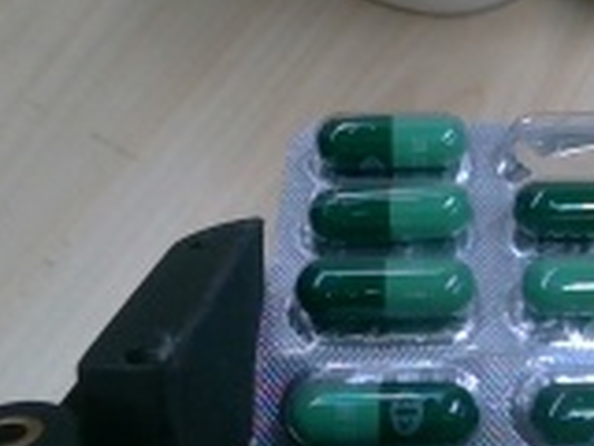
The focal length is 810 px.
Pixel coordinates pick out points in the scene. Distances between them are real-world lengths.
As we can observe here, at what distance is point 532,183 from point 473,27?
188mm

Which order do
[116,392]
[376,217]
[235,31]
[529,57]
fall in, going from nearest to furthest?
[116,392], [376,217], [529,57], [235,31]

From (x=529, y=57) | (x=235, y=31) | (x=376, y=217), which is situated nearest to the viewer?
(x=376, y=217)

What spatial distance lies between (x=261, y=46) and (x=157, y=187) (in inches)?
2.34

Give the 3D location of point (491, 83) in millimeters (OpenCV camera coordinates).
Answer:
(64, -46, 257)

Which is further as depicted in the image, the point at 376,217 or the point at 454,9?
the point at 454,9

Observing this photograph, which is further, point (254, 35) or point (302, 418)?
point (254, 35)

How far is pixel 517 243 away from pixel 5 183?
21.4cm

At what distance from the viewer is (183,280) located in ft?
0.27

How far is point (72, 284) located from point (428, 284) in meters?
0.19

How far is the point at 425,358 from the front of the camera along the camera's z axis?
0.277 ft

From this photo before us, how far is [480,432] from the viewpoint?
3.18 inches

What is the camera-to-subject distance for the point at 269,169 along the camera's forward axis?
0.843 feet

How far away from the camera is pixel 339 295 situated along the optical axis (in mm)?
86

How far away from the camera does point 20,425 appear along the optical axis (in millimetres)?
70

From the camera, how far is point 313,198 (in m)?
0.09

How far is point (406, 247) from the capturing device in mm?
91

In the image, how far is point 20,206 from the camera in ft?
0.87

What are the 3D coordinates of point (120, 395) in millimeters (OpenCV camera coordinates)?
(-14, 14, 69)

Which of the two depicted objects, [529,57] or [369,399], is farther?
[529,57]

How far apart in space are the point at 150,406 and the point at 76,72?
23.2cm

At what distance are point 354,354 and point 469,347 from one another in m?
0.01

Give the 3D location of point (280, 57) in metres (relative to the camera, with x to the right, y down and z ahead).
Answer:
(-0.005, -0.055, 0.273)
